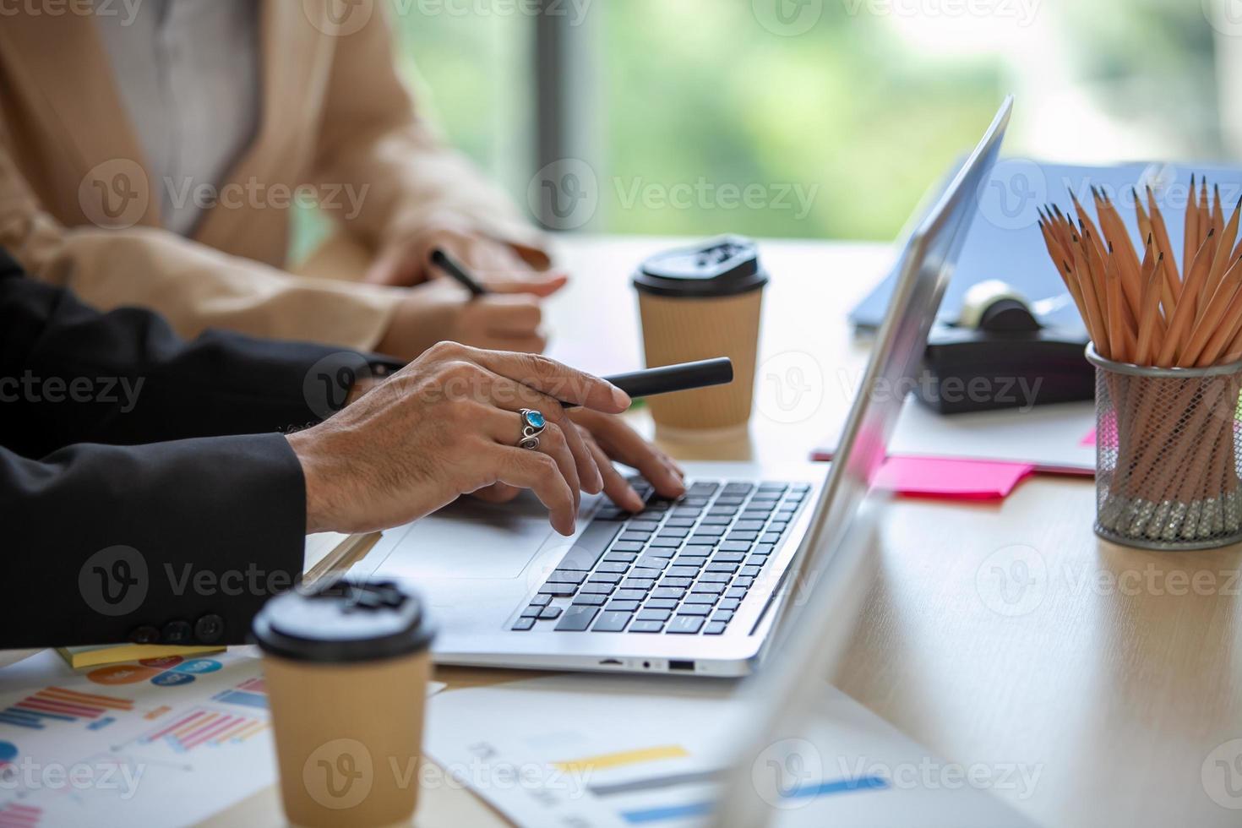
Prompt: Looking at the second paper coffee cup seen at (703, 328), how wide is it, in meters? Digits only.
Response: 0.082

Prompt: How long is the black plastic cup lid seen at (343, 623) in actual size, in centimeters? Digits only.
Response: 8.0

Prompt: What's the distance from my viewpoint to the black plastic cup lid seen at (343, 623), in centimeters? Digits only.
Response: 92.7

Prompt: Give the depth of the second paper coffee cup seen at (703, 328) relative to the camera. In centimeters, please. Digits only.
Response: 144.9

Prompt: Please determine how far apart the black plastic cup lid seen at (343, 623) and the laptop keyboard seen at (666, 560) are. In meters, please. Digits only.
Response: 0.318

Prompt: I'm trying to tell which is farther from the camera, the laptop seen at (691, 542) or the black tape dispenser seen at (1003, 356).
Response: black tape dispenser

